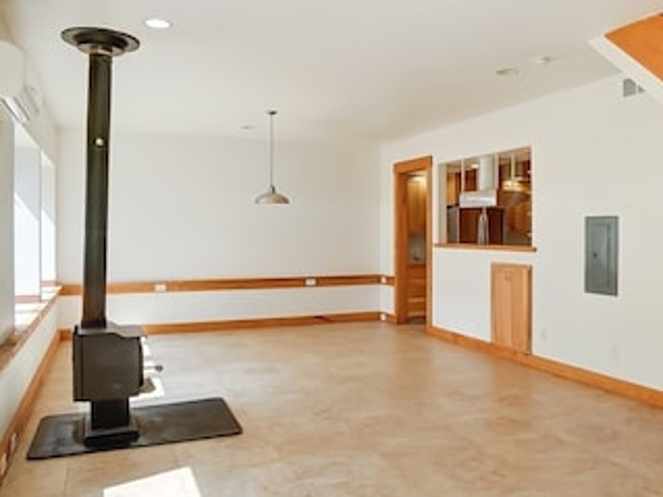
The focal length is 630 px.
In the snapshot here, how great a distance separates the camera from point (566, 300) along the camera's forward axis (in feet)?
17.9

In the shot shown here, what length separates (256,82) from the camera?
5120 mm

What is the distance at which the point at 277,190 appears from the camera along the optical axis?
8.76m

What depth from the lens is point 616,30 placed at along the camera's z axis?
3472 millimetres

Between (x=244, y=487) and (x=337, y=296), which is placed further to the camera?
(x=337, y=296)

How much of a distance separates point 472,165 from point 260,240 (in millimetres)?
3116

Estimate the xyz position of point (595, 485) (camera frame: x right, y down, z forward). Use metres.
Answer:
(1.37, 1.23, 3.17)

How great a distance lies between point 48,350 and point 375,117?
401 cm

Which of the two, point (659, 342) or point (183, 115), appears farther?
point (183, 115)

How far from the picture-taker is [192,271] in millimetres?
8407

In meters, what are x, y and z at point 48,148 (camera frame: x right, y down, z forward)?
(-2.81, -1.01, 6.63)

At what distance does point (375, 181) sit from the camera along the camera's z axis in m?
9.21

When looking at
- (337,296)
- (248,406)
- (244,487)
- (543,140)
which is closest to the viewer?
(244,487)

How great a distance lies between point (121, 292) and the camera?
26.4 ft

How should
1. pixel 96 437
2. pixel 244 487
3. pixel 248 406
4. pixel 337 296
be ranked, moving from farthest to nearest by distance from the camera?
pixel 337 296 → pixel 248 406 → pixel 96 437 → pixel 244 487

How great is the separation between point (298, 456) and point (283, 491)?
19.7 inches

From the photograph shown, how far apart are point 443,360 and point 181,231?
391 cm

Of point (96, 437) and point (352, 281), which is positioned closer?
point (96, 437)

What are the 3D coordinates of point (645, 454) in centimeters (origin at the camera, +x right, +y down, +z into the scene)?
(186, 121, 357)

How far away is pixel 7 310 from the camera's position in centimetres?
393

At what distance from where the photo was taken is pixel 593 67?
4483mm

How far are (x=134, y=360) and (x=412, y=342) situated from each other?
405 cm

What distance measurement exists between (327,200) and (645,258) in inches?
199
